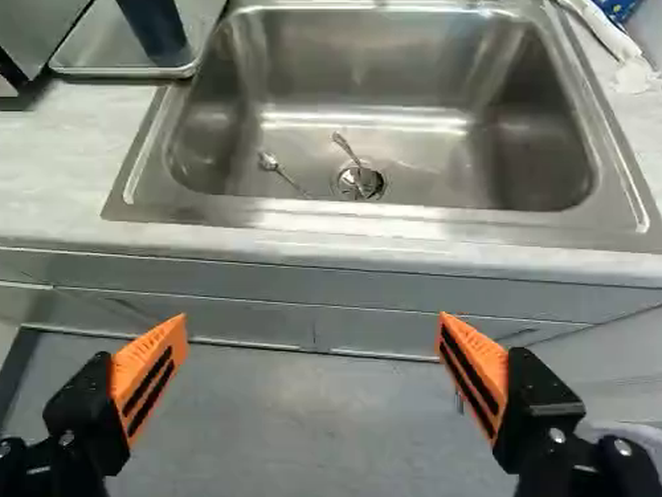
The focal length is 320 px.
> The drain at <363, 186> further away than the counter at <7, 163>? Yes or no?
Yes.
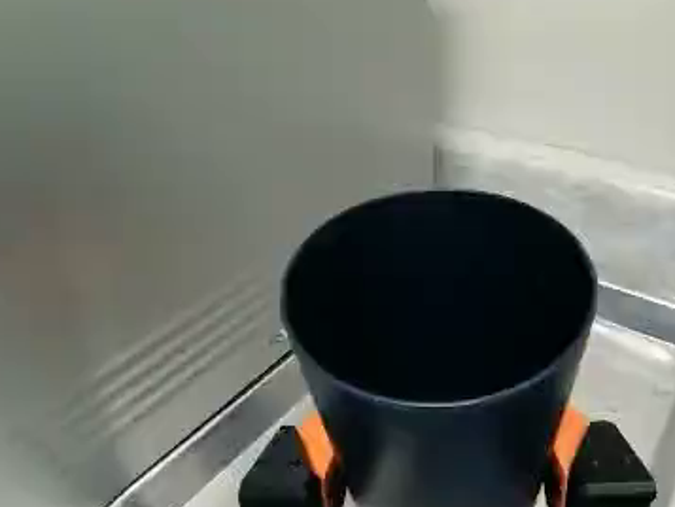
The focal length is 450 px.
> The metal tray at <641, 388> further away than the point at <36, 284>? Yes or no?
Yes.
